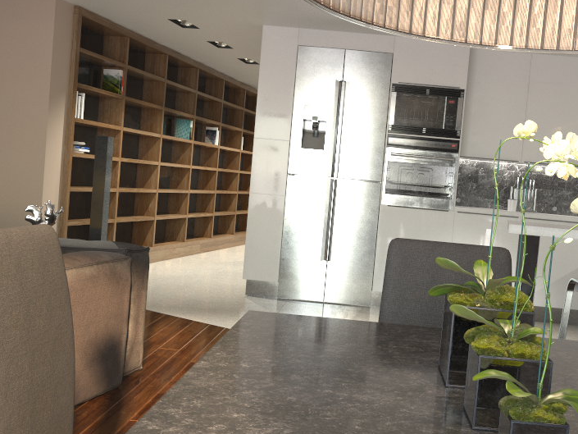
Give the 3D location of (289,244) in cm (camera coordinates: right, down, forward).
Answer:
(1, 26, 672)

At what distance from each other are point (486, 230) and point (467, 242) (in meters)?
0.21

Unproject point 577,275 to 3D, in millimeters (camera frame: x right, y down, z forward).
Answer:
(2648, 535, 6420)

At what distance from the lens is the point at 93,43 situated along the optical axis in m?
7.49

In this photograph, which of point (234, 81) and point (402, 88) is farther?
point (234, 81)

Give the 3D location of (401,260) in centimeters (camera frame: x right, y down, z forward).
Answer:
(34, 13, 213)

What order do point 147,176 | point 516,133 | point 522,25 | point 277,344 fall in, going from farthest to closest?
point 147,176 → point 277,344 → point 516,133 → point 522,25

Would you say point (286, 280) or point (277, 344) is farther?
point (286, 280)

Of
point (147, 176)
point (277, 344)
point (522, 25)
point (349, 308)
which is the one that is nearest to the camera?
point (522, 25)

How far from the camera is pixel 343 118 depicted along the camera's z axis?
6.61 m

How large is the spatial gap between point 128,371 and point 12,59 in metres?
3.82

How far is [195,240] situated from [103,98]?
2.70m

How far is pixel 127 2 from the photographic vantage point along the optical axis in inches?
250

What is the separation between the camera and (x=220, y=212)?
10851mm

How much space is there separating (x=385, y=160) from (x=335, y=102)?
27.7 inches

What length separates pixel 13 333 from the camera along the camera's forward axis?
55.7 inches

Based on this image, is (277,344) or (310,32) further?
(310,32)

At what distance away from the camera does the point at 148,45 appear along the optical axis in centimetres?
800

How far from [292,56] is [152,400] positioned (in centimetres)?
397

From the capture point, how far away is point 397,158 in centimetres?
657

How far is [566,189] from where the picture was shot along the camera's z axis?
22.9ft

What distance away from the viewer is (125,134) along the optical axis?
828cm

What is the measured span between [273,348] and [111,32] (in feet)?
21.5
